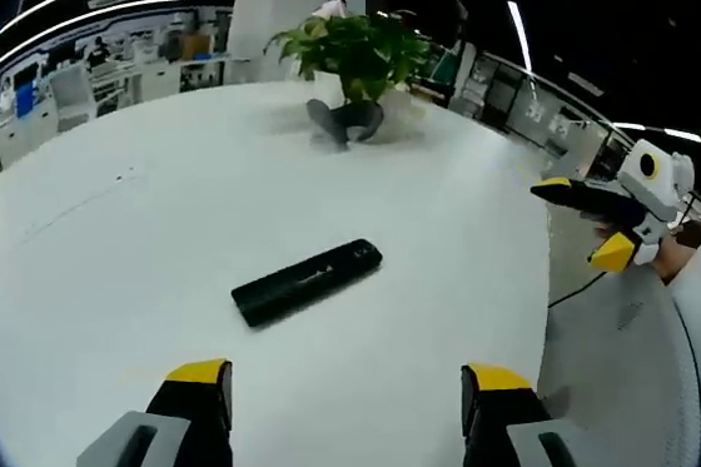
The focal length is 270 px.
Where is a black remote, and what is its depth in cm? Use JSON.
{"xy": [263, 299], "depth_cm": 19.7}
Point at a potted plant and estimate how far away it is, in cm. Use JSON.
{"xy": [374, 54], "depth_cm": 44.8}
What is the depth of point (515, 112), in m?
4.411
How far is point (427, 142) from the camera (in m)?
0.670
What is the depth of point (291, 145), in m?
0.463
